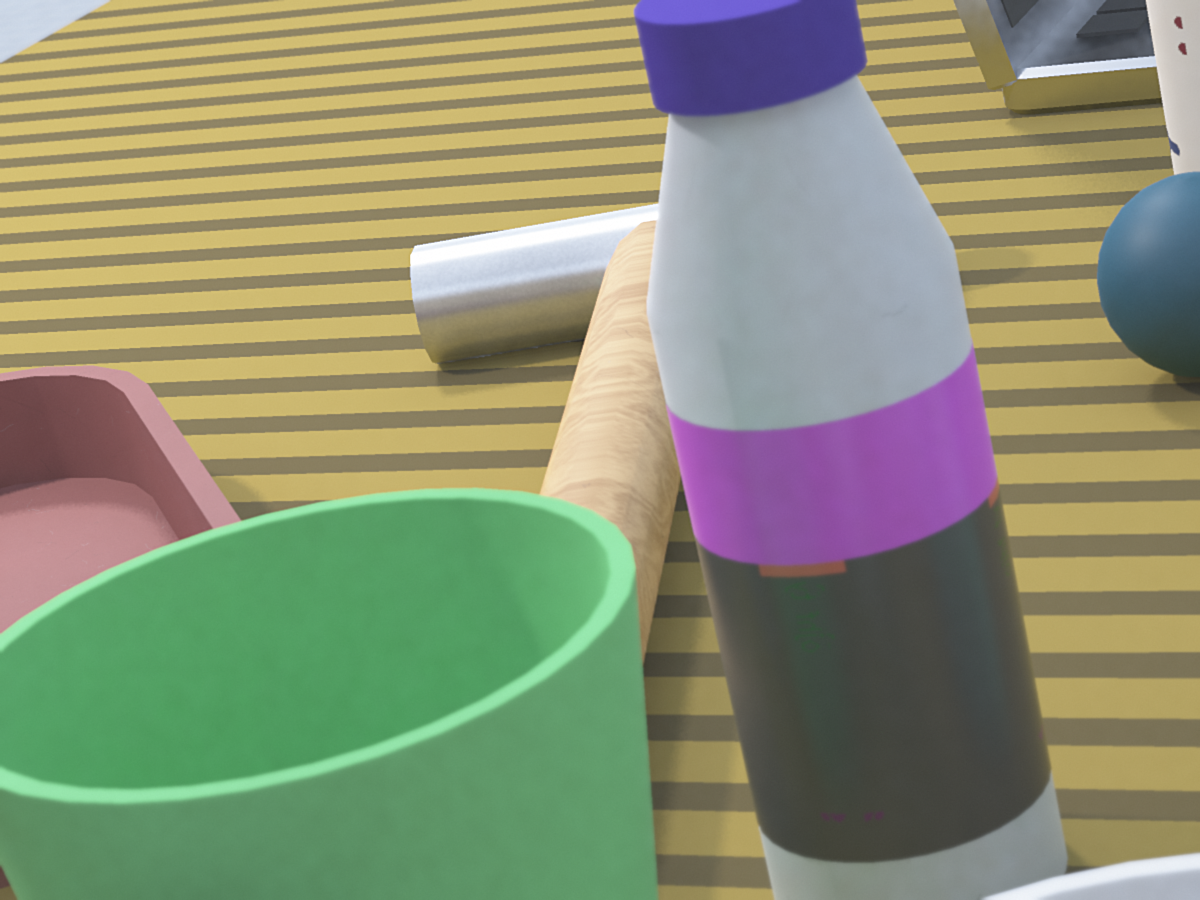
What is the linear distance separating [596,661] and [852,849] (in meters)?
0.109

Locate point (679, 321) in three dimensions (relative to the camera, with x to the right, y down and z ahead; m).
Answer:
(0.011, -0.018, 0.499)

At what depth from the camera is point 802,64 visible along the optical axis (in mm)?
485

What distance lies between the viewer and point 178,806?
15.86 inches

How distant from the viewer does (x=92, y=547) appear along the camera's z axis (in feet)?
2.439

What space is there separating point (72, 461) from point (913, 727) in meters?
0.319

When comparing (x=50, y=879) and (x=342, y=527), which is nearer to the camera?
(x=50, y=879)

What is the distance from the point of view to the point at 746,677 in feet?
1.700

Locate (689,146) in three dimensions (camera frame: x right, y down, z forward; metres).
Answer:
(0.012, -0.041, 0.494)

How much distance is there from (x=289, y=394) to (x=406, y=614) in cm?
34.4

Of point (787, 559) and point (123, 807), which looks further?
point (787, 559)

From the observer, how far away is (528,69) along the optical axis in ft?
3.443

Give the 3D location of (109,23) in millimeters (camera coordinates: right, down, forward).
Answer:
(-166, -144, 1229)

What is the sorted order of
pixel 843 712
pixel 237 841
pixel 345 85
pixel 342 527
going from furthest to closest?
1. pixel 345 85
2. pixel 843 712
3. pixel 342 527
4. pixel 237 841

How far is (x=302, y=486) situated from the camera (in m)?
0.760

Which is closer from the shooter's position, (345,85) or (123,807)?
(123,807)

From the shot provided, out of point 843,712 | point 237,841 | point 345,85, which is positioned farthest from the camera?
point 345,85

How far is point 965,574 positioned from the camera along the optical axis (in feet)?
1.666

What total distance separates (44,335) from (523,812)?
0.509 metres

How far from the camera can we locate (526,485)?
0.733 m

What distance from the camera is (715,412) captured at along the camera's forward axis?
50.0cm

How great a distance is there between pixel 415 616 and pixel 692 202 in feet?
0.224

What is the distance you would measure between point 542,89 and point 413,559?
1.836 ft
